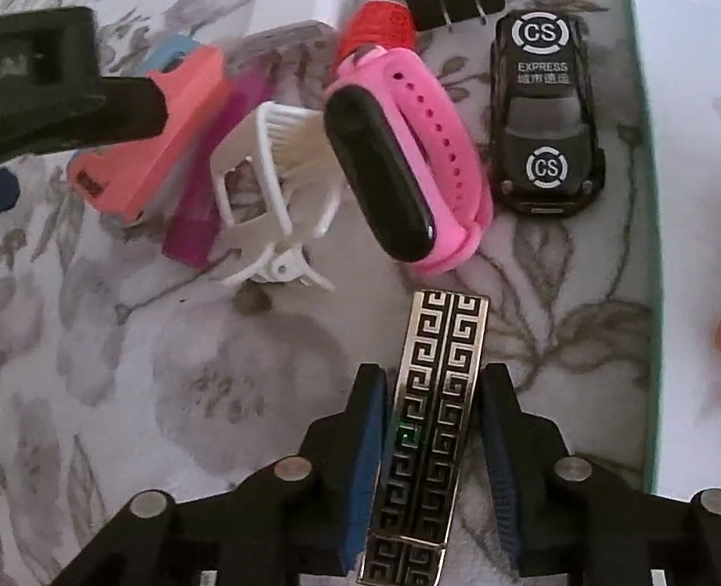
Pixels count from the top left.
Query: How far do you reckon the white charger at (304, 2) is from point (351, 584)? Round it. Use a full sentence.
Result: Measured in 3D, the distance from the white charger at (304, 2) to point (351, 584) is 0.19 meters.
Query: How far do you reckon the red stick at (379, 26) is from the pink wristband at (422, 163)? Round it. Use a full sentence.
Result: Measured in 3D, the distance from the red stick at (379, 26) to the pink wristband at (422, 163) is 0.07 meters.
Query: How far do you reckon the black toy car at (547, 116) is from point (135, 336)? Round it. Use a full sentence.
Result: Measured in 3D, the distance from the black toy car at (547, 116) to point (135, 336) is 0.16 meters.
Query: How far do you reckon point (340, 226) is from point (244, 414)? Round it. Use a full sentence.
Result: Measured in 3D, the distance from point (340, 226) to point (244, 414) is 0.07 meters.
